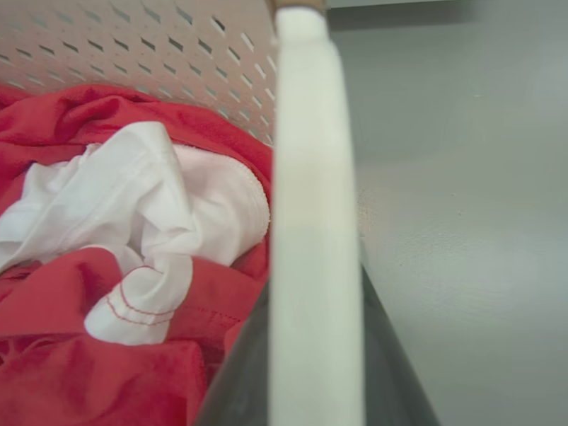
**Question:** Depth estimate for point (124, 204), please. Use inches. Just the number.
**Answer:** 5.6

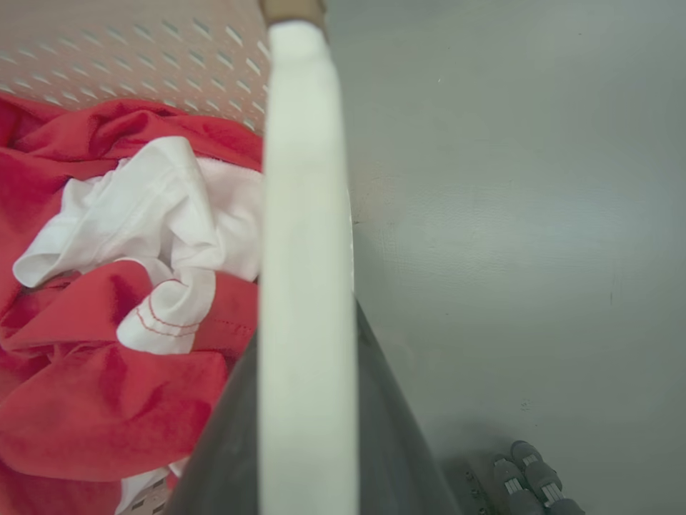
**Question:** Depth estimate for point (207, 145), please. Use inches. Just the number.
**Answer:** 6.2

